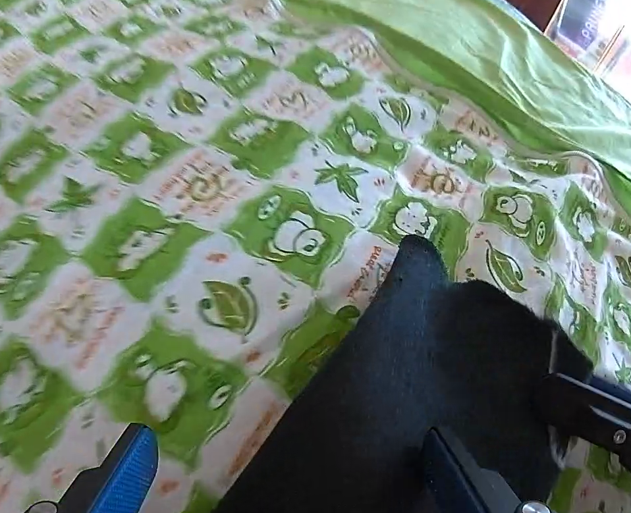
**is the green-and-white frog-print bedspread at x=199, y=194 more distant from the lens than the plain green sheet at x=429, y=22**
No

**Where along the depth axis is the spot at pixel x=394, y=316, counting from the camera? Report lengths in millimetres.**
127 millimetres

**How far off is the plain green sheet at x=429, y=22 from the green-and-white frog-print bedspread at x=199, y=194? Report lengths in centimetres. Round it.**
30 centimetres

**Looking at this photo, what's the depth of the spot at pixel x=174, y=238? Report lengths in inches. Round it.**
6 inches

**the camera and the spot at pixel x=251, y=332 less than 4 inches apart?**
No

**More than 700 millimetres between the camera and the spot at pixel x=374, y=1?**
No

